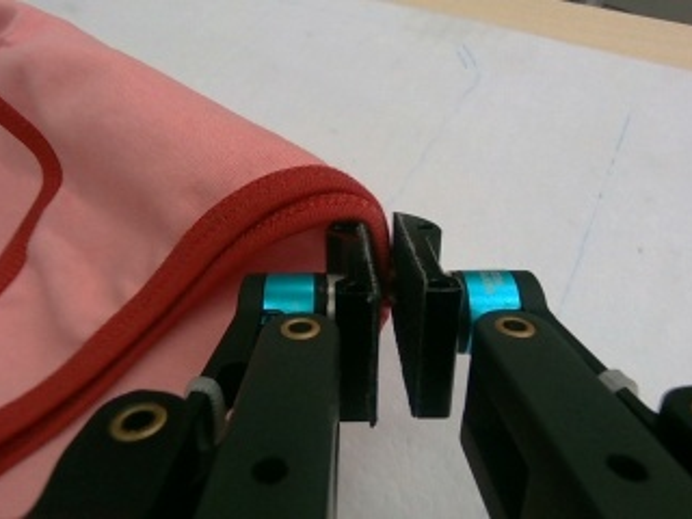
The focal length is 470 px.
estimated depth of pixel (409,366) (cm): 9.0
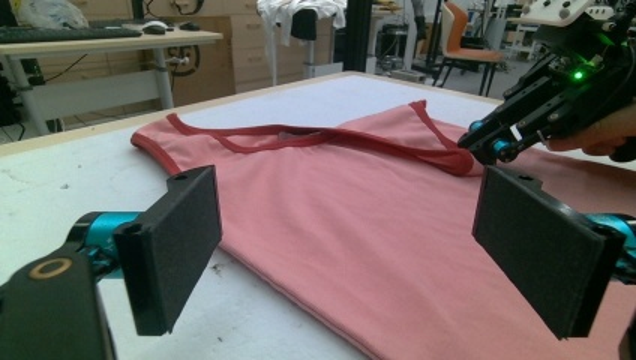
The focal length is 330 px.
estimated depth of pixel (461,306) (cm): 16.4
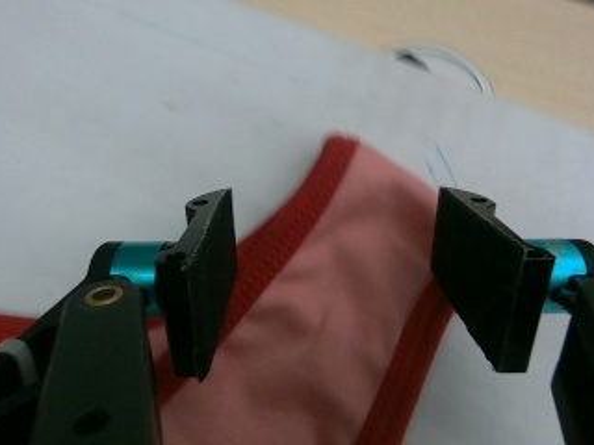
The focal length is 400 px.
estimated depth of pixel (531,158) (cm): 12.6
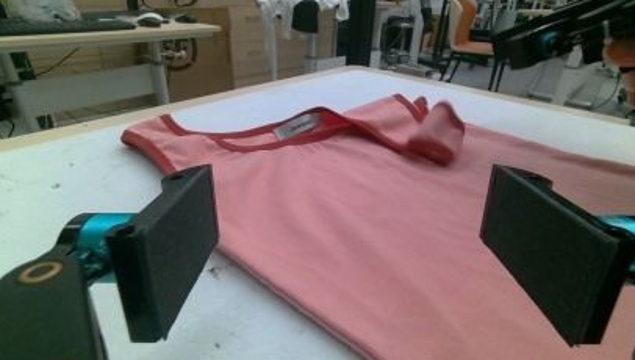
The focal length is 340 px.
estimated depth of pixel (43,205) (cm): 22.3
